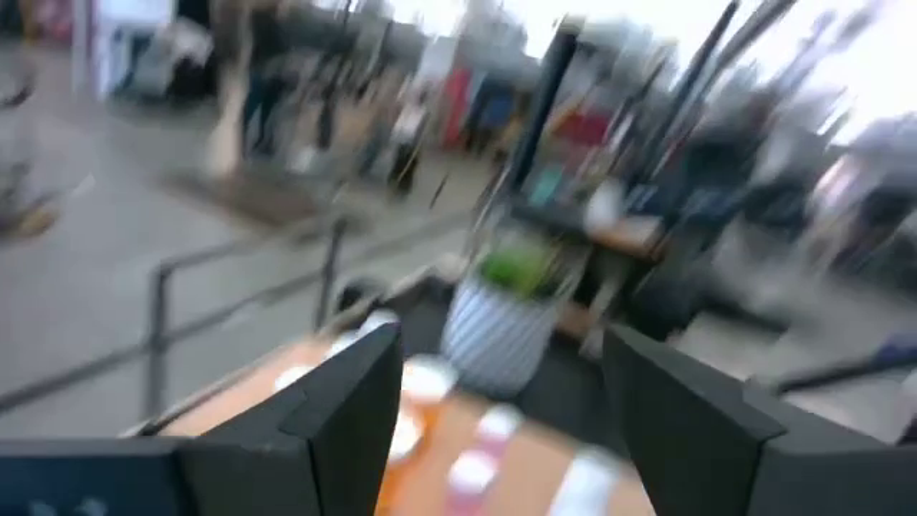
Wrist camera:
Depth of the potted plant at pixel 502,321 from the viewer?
Around 56.0 centimetres.
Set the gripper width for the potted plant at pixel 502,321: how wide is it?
Around 13.1 centimetres.
